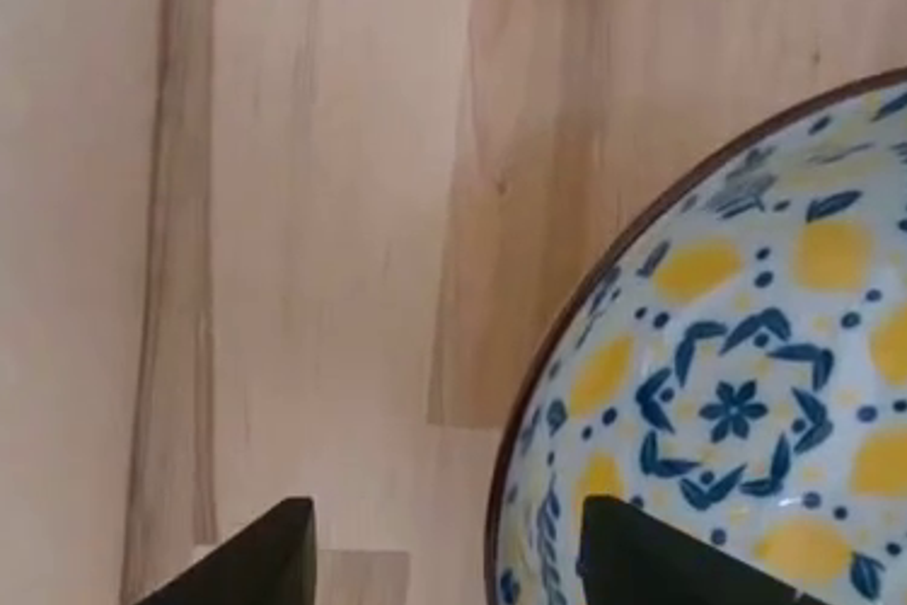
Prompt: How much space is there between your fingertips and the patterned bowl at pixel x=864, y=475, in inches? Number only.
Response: 3.2

